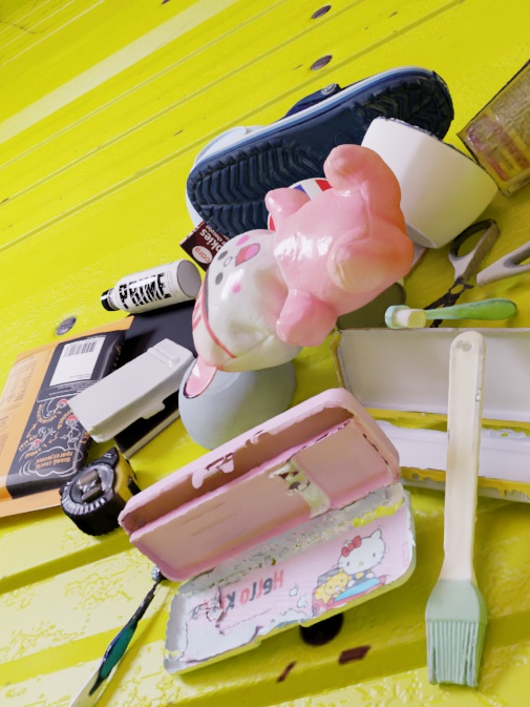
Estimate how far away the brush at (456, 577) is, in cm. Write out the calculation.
Edges: (456, 337), (454, 685)
Actual span across the view ≈ 20.4 cm
Apparent span = √((456 − 454)² + (685 − 337)²) = 348 px
Focal length ≈ 960 px
Distance = focal length × actual span / apparent span = 960 × 20.4 / 348 = 56.3 cm
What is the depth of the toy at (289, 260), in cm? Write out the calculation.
Edges: (186, 391), (403, 215)
Actual span across the view ≈ 20.7 cm
Apparent span = √((403 − 186)² + (391 − 215)²) = 279 px
Distance = focal length × actual span / apparent span = 960 × 20.7 / 279 = 71.2 cm
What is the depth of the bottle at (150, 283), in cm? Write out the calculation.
Edges: (102, 304), (200, 276)
Actual span across the view ≈ 10.5 cm
Apparent span = √((200 − 102)² + (304 − 276)²) = 102 px
Distance = focal length × actual span / apparent span = 960 × 10.5 / 102 = 98.8 cm
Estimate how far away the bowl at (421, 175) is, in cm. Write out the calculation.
Edges: (377, 118), (467, 227)
Actual span across the view ≈ 11.5 cm
Apparent span = √((467 − 377)² + (227 − 118)²) = 141 px
Distance = focal length × actual span / apparent span = 960 × 11.5 / 141 = 78.3 cm
